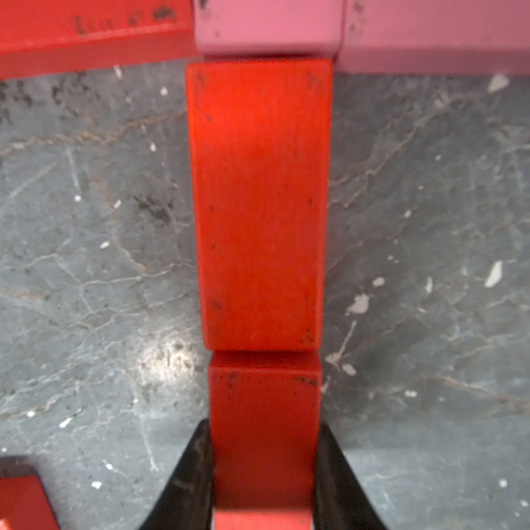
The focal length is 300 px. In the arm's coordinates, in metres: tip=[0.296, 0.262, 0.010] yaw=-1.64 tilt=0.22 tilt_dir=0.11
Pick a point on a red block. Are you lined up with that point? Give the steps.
Red block: at (264, 403)
Going straight down, the gripper lands at: (267, 435)
Offset right in the image ≈ 0.000 m
Offset up in the image ≈ 0.021 m
Image right, in the arm's axes = (cos(yaw), sin(yaw)) = (cos(-1.64), sin(-1.64)) = (-0.069, -0.998)
Image up, in the arm's axes = (-sin(yaw), cos(yaw)) = (0.998, -0.069)
Move = offset right × image right + offset up × image up = 0.000 × (-0.069, -0.998) + 0.021 × (0.998, -0.069) = (0.021, -0.001) m
Goal = tip + move = (0.296, 0.262) + (0.021, -0.001) = (0.317, 0.261) m
Length of the move = √(0.021² + (-0.001)²) = 0.021 m
Lined up (within 0.02 m)? 0.021 ≥ 0.02, so no
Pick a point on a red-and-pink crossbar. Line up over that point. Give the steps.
Red-and-pink crossbar: at (271, 23)
Going straight down, the gripper lands at: (267, 435)
Offset right in the image ≈ 0.001 m
Offset up in the image ≈ 0.101 m
Image right, in the arm's axes = (cos(yaw), sin(yaw)) = (cos(-1.64), sin(-1.64)) = (-0.069, -0.998)
Image up, in the arm's axes = (-sin(yaw), cos(yaw)) = (0.998, -0.069)
Move = offset right × image right + offset up × image up = 0.001 × (-0.069, -0.998) + 0.101 × (0.998, -0.069) = (0.101, -0.008) m
Goal = tip + move = (0.296, 0.262) + (0.101, -0.008) = (0.397, 0.254) m
Length of the move = √(0.101² + (-0.008)²) = 0.101 m
Lined up before the move (within 0.02 m)? 0.101 ≥ 0.02, so no
